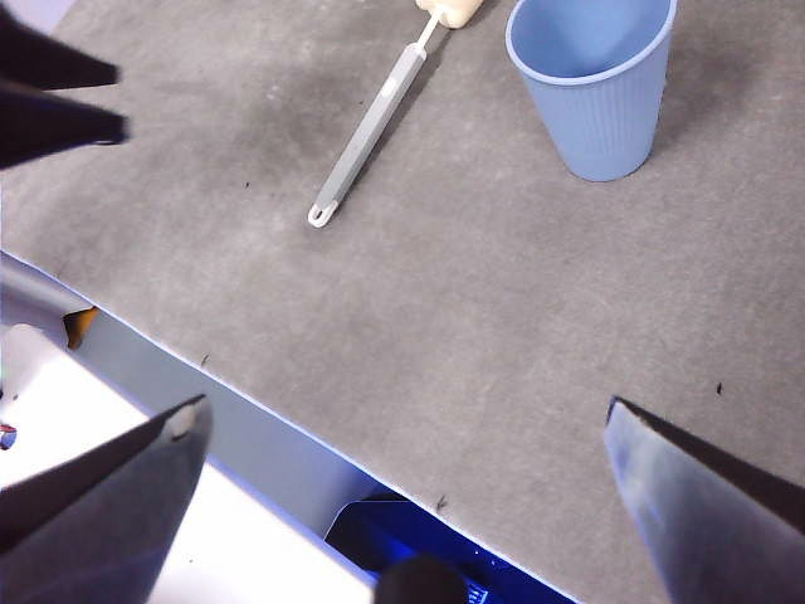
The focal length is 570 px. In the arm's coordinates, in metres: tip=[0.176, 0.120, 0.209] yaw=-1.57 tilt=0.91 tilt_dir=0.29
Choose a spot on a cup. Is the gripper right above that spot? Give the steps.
Cup: pixel (598, 88)
Where the gripper would land: (539, 516)
Gap right in the picture ≈ 0.061 m
Gap up in the picture ≈ 0.178 m
Picture right, in the arm's axes = (cos(yaw), sin(yaw)) = (cos(-1.57), sin(-1.57)) = (0.001, -1.000)
Picture up, in the arm's axes = (-sin(yaw), cos(yaw)) = (1.000, 0.001)
Move = gap right * picture right + gap up * picture up = 0.061 * (0.001, -1.000) + 0.178 * (1.000, 0.001) = (0.178, -0.061) m
Target = tip + move = (0.176, 0.120) + (0.178, -0.061) = (0.354, 0.059) m
Distance to move = sqrt(0.178^2 + (-0.061)^2) = 0.188 m
Lined up (within 0.02 m)? 0.188 >= 0.02, so no
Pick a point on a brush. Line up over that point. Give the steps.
Brush: pixel (371, 132)
Where the gripper would land: (539, 516)
Gap right in the picture ≈ -0.101 m
Gap up in the picture ≈ 0.285 m
Picture right, in the arm's axes = (cos(yaw), sin(yaw)) = (cos(-1.57), sin(-1.57)) = (0.001, -1.000)
Picture up, in the arm's axes = (-sin(yaw), cos(yaw)) = (1.000, 0.001)
Move = gap right * picture right + gap up * picture up = -0.101 * (0.001, -1.000) + 0.285 * (1.000, 0.001) = (0.285, 0.101) m
Target = tip + move = (0.176, 0.120) + (0.285, 0.101) = (0.461, 0.221) m
Distance to move = sqrt(0.285^2 + 0.101^2) = 0.302 m
Lined up already (within 0.02 m)? 0.302 >= 0.02, so no
